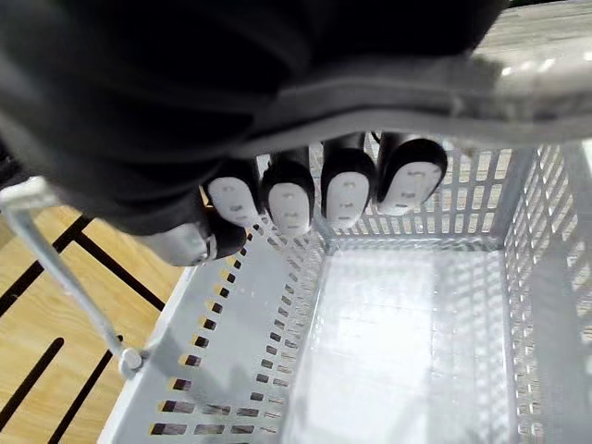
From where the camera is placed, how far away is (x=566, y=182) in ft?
0.507

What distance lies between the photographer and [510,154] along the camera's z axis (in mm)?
220

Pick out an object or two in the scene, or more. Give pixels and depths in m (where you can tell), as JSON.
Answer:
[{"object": "basket handle", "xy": [444, 105], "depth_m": 0.055}, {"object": "clear plastic basket", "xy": [232, 351]}]

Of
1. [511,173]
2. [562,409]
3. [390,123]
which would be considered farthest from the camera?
[511,173]

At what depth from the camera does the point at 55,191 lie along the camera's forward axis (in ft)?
0.213

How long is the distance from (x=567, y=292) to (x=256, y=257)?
0.216 m

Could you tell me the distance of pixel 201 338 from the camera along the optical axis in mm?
211

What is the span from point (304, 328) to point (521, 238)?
23.3cm

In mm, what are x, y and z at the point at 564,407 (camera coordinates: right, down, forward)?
(142, 90, 139)

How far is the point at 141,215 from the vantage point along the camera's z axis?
72 millimetres

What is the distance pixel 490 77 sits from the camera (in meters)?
0.052

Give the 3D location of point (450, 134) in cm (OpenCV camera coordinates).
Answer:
(3.5, -2.1, 6.1)

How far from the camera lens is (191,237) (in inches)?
3.46

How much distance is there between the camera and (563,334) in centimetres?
14.6

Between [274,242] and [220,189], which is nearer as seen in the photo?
[220,189]

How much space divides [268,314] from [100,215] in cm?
23.5

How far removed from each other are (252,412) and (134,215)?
0.837 ft

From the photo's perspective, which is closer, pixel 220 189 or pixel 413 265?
pixel 220 189
